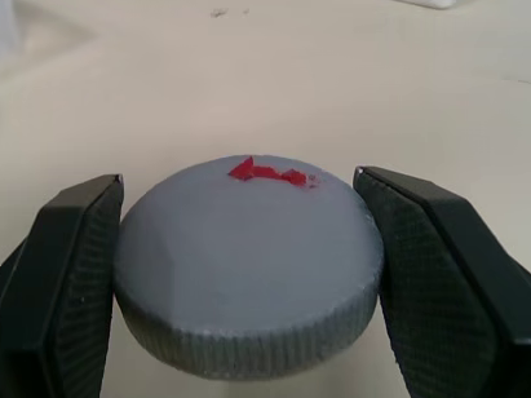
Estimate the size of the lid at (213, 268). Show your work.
True span ≈ 4.3 cm
Edges: (114, 268), (381, 268)
Span in the image = 381 − 114 = 267 px
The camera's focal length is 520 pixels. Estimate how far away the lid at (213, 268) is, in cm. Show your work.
Depth = focal length × true span ÷ span in the image = 520 × 4.3 ÷ 267 = 8.4 cm
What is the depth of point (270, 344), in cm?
7.0
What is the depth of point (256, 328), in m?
0.07
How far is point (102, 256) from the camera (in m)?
0.08
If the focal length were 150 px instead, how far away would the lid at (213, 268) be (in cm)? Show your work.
Depth = focal length × true span ÷ span in the image = 150 × 4.3 ÷ 267 = 2.4 cm
